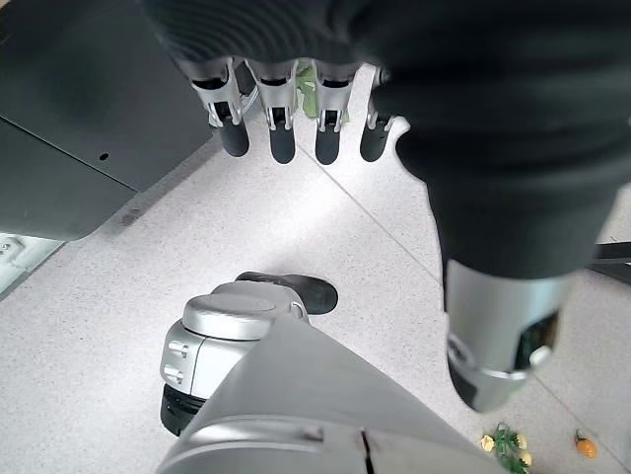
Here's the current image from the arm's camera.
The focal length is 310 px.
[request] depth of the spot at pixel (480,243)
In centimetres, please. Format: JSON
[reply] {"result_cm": 6.4}
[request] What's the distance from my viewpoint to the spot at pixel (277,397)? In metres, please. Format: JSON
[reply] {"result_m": 0.080}
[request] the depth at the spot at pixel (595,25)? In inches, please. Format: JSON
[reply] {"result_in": 1.6}
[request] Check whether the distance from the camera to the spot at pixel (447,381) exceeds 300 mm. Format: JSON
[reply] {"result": true}
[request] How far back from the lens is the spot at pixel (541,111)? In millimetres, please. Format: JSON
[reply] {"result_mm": 47}
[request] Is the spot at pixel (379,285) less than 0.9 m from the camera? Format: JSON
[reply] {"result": true}
